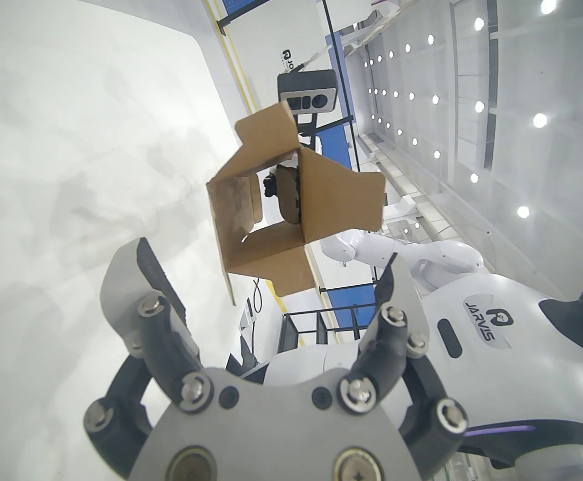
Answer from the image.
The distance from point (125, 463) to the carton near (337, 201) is 0.15 meters.
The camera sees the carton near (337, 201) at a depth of 0.15 meters.
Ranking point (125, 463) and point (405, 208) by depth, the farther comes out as point (405, 208).
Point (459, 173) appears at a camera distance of 4.52 meters.
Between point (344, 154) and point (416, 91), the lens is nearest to point (344, 154).
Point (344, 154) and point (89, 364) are 3.05 meters apart.
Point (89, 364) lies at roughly 0.20 meters from the camera.
